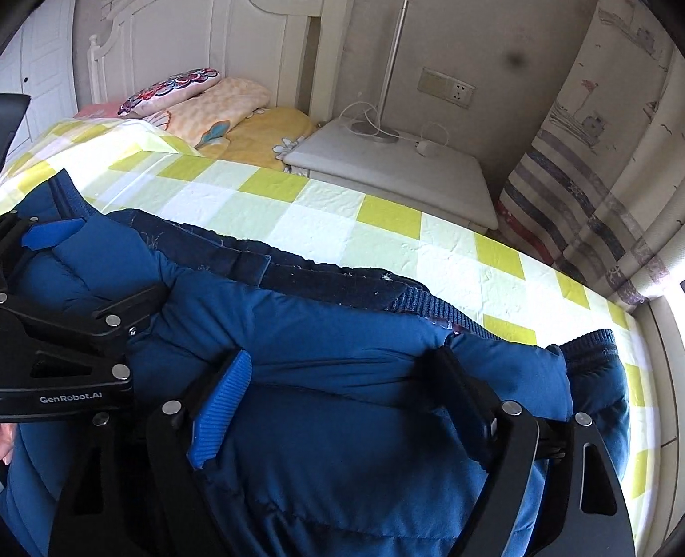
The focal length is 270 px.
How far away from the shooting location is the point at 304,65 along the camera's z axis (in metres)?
0.680

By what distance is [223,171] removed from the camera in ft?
0.832

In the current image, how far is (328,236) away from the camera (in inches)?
8.44

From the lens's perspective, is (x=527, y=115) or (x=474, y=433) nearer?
(x=474, y=433)

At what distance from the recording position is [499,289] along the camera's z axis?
21.0 cm

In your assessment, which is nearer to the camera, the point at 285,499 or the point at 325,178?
the point at 285,499

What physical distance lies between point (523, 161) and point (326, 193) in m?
0.604

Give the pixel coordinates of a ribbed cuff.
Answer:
(589, 345)

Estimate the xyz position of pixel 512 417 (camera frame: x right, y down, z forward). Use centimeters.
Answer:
(5.1, 4.1, 6.2)

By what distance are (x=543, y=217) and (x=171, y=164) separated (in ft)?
2.426

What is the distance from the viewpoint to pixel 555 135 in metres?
0.431

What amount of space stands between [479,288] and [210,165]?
0.296 m

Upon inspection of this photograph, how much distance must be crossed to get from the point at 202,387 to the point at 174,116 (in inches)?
30.18

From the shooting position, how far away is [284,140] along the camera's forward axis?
2.141 ft

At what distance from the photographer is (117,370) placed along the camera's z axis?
2.74 inches

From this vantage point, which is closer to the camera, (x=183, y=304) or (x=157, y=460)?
(x=157, y=460)

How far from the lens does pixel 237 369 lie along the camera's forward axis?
0.094 metres

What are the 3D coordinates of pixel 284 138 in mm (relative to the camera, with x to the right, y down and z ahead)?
(-154, -375, 658)
